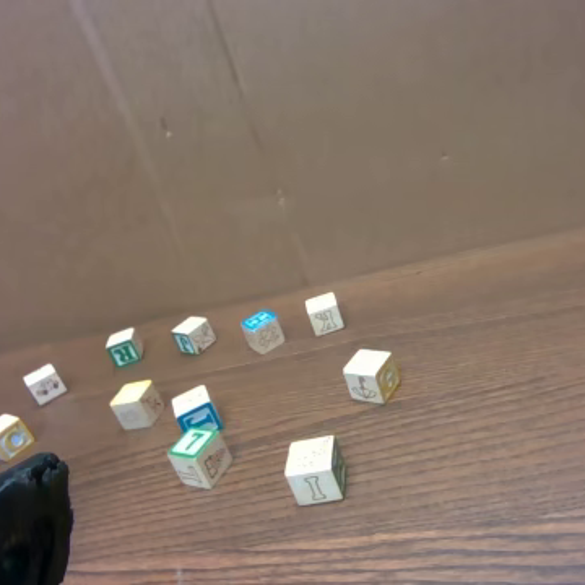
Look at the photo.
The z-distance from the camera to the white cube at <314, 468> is 32.6 centimeters.
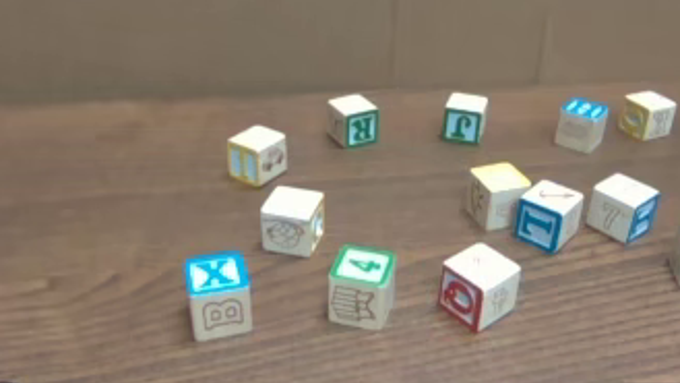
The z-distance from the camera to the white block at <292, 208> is 40.0 centimeters.
